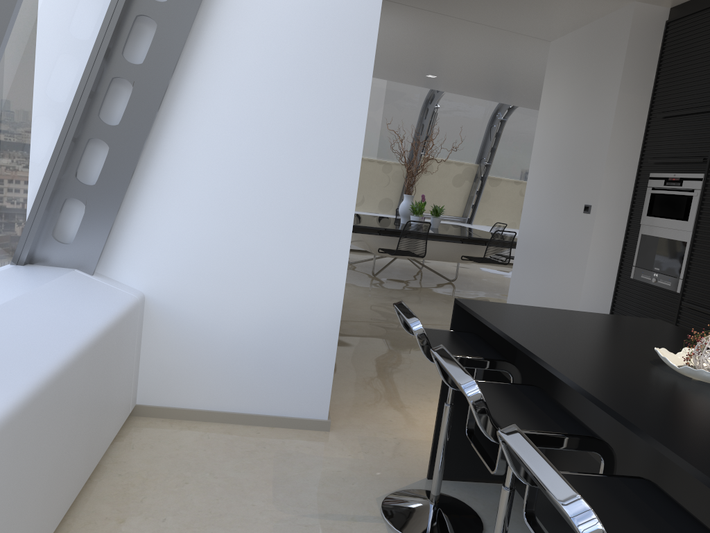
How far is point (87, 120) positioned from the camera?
2790 millimetres

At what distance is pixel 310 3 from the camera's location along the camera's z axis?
291cm

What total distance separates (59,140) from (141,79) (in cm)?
45

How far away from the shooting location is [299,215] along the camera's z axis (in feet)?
10.0

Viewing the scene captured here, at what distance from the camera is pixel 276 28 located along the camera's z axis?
2.91 metres

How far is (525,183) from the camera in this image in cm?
1262

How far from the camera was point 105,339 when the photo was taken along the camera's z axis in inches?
93.7

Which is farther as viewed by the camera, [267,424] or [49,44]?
[267,424]

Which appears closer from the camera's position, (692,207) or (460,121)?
(692,207)

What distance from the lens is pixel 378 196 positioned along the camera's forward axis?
38.5 ft

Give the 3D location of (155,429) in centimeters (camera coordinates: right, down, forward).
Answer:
(-97, 79, 298)

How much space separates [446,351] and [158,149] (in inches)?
72.4

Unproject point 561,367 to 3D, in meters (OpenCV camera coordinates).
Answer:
(0.60, 0.29, 1.79)

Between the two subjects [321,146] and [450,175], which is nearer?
[321,146]

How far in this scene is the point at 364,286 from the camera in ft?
25.5

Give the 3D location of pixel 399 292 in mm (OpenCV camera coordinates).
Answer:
(560, 326, 7700)

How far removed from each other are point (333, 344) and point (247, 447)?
2.16 feet

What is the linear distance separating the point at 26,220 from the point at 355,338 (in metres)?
3.00

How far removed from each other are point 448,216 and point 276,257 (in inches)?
377

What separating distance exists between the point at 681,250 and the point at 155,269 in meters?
3.43

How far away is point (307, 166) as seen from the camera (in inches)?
119

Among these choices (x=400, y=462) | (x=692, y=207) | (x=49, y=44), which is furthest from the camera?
(x=692, y=207)

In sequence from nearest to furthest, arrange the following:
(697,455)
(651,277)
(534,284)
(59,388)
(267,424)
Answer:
(697,455) → (59,388) → (267,424) → (651,277) → (534,284)
